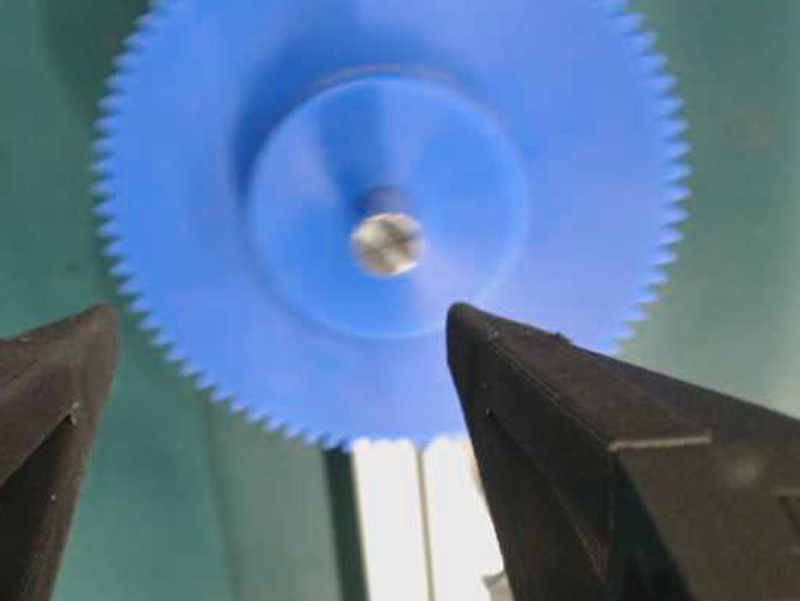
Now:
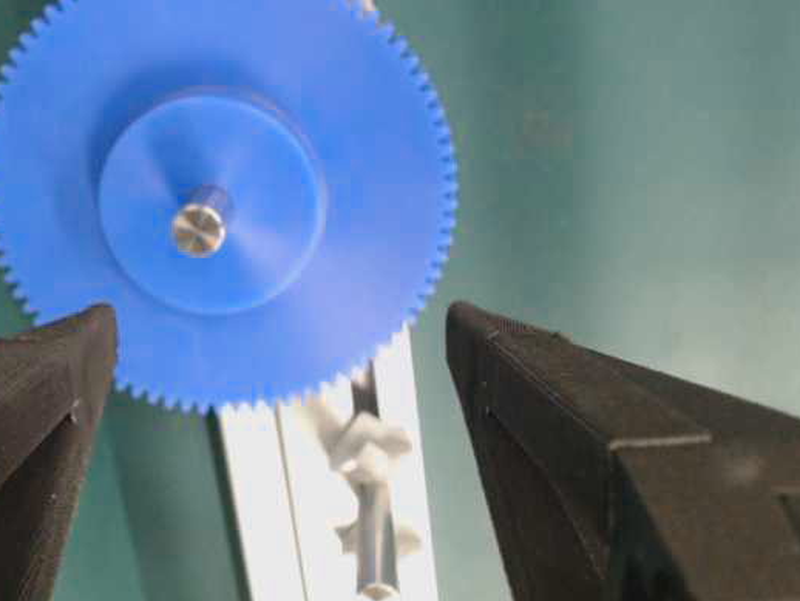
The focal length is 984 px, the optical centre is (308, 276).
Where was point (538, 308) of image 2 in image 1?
[722, 324]
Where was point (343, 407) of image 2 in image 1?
hidden
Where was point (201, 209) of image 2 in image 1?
[397, 219]
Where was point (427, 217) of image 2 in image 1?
[642, 225]
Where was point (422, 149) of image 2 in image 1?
[643, 143]
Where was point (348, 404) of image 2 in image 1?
hidden
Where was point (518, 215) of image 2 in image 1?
[707, 217]
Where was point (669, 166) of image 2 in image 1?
out of view
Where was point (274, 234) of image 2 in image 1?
[462, 246]
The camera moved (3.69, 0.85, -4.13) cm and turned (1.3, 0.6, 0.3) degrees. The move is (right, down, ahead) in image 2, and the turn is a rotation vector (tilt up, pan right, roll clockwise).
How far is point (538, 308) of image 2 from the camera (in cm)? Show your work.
Same point in image 1: (722, 324)
Lens distortion: small
With the camera's turn undone = (722, 324) rotated by (-1.3, -0.6, -0.3) degrees = (711, 344)
Shift in x = 711 - 538 = 173 px
Pixels from centre = 711 - 308 = 403 px
Depth = (focal length * move right - pixels from centre * move ahead) / shift = (984 * 3.69 - 403 * (-4.13)) / 173 = (3630.96 - (-1664.39)) / 173 = 5295.35 / 173 = 30.6 cm
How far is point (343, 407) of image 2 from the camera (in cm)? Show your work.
Same point in image 1: hidden, so can't triangulate
Depth: about 28.7 cm
